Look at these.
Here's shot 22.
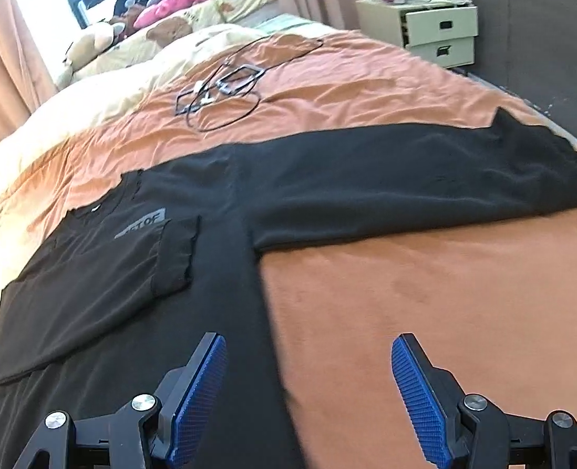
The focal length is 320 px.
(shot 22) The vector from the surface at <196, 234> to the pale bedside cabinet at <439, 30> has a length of 121.4 centimeters.
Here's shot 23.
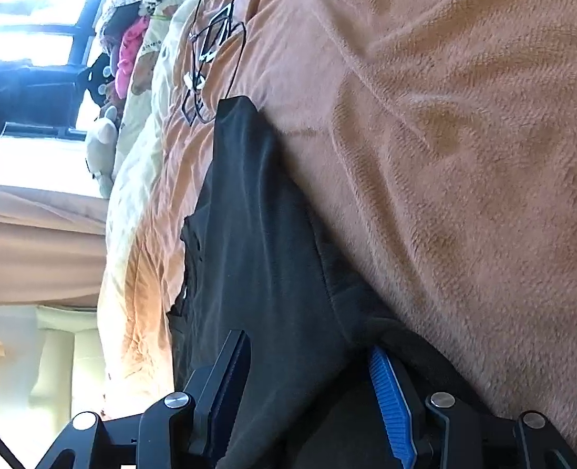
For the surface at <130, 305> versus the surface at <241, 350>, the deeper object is the surface at <130, 305>.
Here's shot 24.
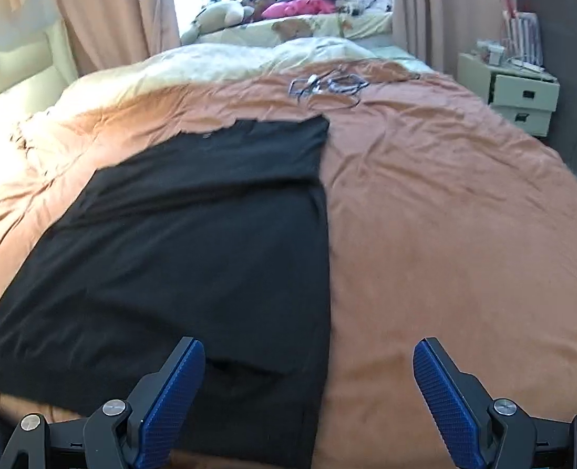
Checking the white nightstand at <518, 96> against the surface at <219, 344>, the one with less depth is the surface at <219, 344>.
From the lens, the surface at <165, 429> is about 7.0 centimeters away.
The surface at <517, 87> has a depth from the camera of 104.0 centimeters.
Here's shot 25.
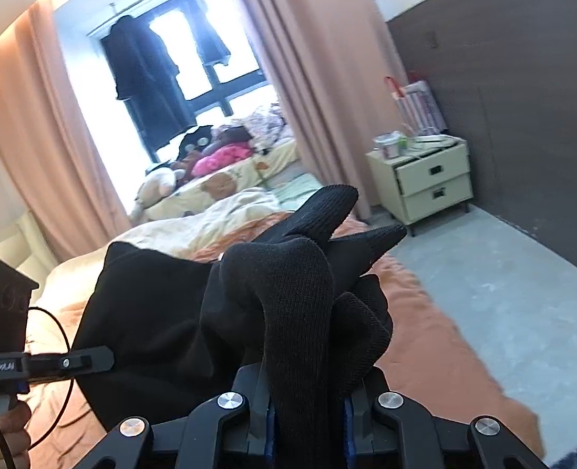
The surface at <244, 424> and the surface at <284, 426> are 1.0 centimeters apart.
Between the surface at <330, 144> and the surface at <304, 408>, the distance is 175.2 centimeters.
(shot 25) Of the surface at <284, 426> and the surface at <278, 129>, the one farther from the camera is the surface at <278, 129>.
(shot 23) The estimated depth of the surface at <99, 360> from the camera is 141.0 centimeters.
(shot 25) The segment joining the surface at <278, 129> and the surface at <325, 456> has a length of 195.5 centimeters.
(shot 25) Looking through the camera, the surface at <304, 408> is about 7.3 centimeters away.
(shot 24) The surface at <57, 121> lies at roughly 95.9 centimeters from the camera.
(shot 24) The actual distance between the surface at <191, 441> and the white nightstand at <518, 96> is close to 156.0 centimeters.
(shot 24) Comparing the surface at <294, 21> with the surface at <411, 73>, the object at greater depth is the surface at <294, 21>.
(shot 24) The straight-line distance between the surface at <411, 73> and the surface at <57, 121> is 124.0 centimeters.
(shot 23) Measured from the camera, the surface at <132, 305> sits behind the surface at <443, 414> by 69.5 centimeters.
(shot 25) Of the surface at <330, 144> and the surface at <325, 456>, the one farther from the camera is the surface at <330, 144>.
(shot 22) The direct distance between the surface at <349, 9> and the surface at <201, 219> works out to 132.9 centimeters.
